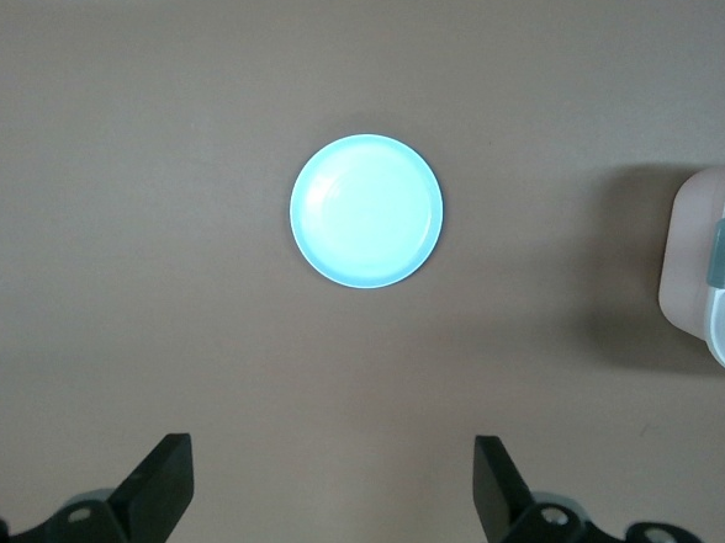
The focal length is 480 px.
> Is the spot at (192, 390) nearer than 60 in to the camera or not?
yes
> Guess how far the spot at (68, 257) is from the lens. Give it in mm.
It's about 627 mm away.
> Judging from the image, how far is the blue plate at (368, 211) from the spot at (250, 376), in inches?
Close to 10.5 in.
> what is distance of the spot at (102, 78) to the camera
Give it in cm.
59.7 cm from the camera.
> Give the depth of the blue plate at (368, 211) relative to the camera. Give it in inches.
It's about 23.3 in away.
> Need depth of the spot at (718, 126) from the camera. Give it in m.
Looks like 0.566 m.
